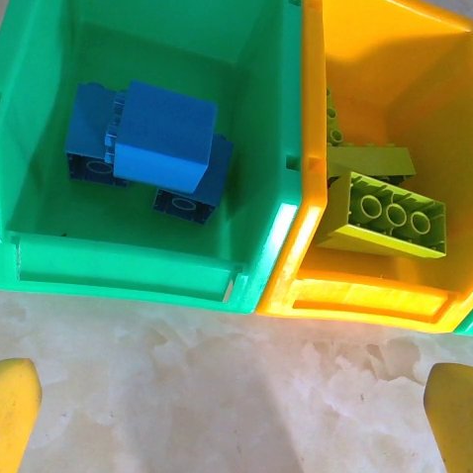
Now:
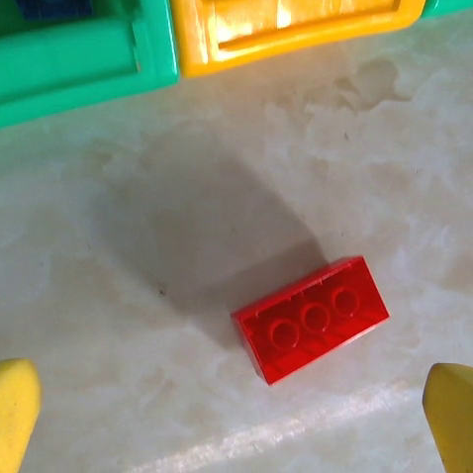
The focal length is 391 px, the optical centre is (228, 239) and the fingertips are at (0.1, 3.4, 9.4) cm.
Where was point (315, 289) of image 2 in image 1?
out of view
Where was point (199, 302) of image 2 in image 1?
out of view
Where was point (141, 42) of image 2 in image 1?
[238, 285]
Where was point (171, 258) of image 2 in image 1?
[175, 455]
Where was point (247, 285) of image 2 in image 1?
out of view
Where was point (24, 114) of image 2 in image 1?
[121, 297]
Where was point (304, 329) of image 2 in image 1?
out of view
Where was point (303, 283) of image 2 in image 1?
out of view
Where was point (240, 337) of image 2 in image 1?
out of view
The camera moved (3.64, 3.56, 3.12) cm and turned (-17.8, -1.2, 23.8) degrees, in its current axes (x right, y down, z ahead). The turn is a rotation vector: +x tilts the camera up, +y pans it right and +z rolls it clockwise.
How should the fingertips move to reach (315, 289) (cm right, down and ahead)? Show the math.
Match in image 1: out of view, so can't triangulate
Estimated depth ≈ 17.5 cm
Right of the camera = (x − centre x) × depth ÷ focal length = (315 − 228) × 17.5 ÷ 391 = 3.9 cm
Down from the camera = (y − centre y) × depth ÷ focal length = (289 − 239) × 17.5 ÷ 391 = 2.2 cm
From the fingertips = (right, down, depth) − fingertips = (3.9, 2.2, 17.5) − (0.1, 3.4, 9.4) = (3.8, -1.2, 8.1) cm
Between the fingers? no
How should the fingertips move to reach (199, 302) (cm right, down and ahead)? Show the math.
Match in image 1: out of view, so can't triangulate
Estimated depth ≈ 18.1 cm
Right of the camera = (x − centre x) × depth ÷ focal length = (199 − 228) × 18.1 ÷ 391 = -1.3 cm
Down from the camera = (y − centre y) × depth ÷ focal length = (302 − 239) × 18.1 ÷ 391 = 2.9 cm
From the fingertips = (right, down, depth) − fingertips = (-1.3, 2.9, 18.1) − (0.1, 3.4, 9.4) = (-1.4, -0.5, 8.7) cm
Between the fingers? no
